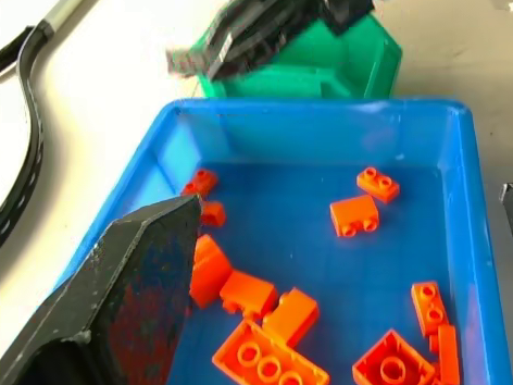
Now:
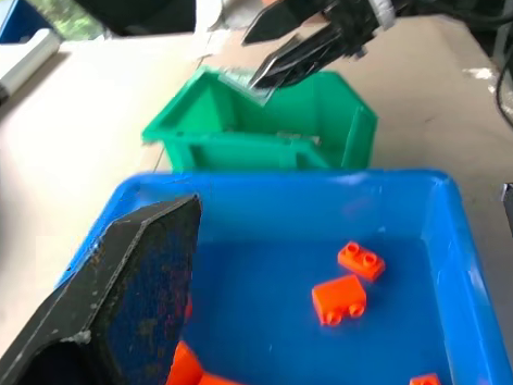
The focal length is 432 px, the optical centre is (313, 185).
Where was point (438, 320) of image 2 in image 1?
[444, 236]
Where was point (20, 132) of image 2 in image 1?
[67, 65]
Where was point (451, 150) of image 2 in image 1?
[474, 85]
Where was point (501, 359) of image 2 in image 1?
[491, 263]
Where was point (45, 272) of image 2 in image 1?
[97, 188]
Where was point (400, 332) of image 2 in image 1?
[408, 245]
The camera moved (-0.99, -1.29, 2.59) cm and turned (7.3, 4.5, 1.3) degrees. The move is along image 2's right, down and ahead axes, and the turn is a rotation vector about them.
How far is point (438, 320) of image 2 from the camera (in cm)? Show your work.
In image 1: (444, 236)
Lens distortion: small
Without the rotation = (444, 236) rotated by (-7.3, -4.5, -1.3) degrees = (412, 289)
Parallax in y = 289 − 320 = -31 px
Pixels from centre = 289 − 185 = 104 px
Depth = (focal length × move down − pixels from centre × move ahead) ÷ parallax = (432 × (-1.29) − 104 × 2.59) ÷ (-31) = (-557.28 − 269.36) ÷ (-31) = -826.64 ÷ (-31) = 26.7 cm
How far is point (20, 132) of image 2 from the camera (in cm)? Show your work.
In image 1: (67, 65)
Lens distortion: small
Without the rotation = (67, 65) rotated by (-7.3, -4.5, -1.3) degrees = (25, 124)
Parallax in y = 124 − 132 = -8 px, too small to triangulate
Estimated depth ≈ 48.6 cm
